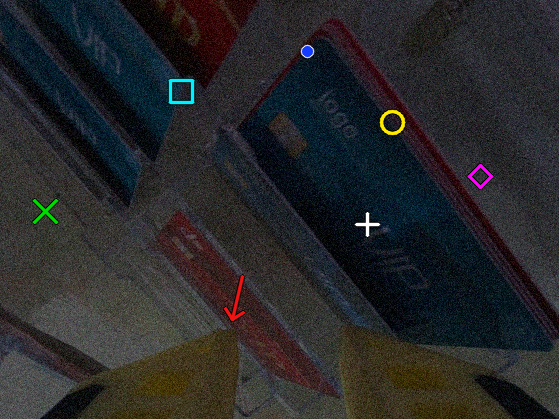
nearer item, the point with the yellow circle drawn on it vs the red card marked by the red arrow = point with the yellow circle drawn on it
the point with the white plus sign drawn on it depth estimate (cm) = 8.6
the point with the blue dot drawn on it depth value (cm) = 6.9
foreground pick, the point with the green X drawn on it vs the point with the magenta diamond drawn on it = point with the magenta diamond drawn on it
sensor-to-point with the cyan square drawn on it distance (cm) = 8.6
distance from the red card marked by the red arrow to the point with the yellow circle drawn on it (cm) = 10.6
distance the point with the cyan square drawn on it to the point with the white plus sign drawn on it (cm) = 5.8
